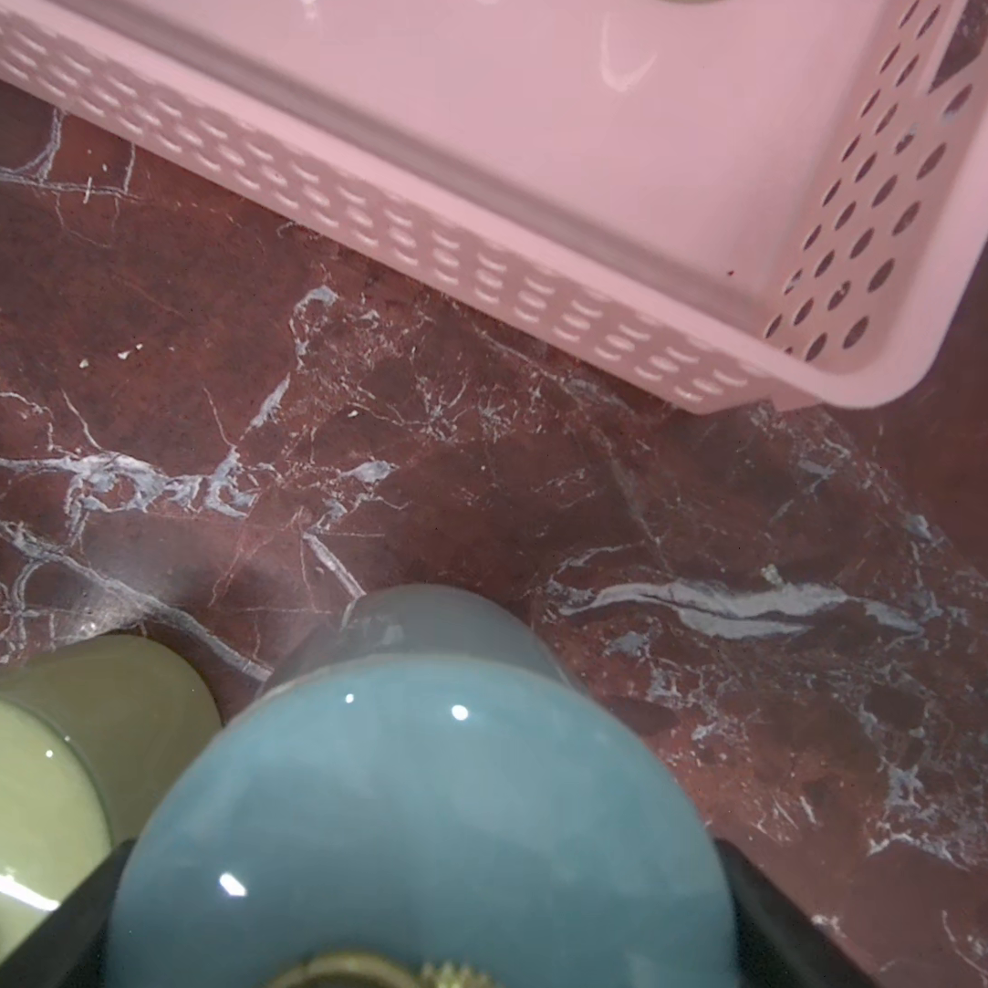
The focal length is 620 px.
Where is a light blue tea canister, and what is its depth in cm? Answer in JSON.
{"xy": [426, 883], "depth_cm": 6.8}
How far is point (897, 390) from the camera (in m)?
0.142
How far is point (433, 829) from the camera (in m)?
0.069
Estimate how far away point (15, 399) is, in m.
0.233
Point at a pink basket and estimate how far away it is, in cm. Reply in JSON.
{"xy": [705, 188], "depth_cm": 22.3}
